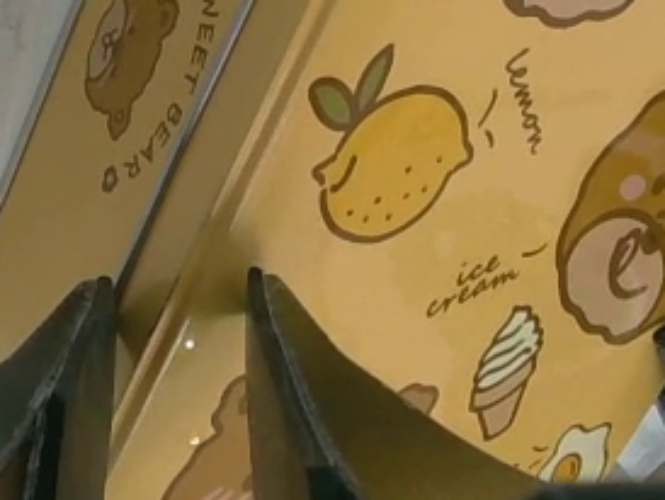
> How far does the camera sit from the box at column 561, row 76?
17.5 cm
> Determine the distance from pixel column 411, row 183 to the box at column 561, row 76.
3.5 cm
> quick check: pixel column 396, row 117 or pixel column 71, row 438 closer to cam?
pixel column 71, row 438
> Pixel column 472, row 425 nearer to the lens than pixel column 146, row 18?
no
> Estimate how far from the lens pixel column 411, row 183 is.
16.5 cm
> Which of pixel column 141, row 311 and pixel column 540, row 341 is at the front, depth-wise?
pixel column 141, row 311
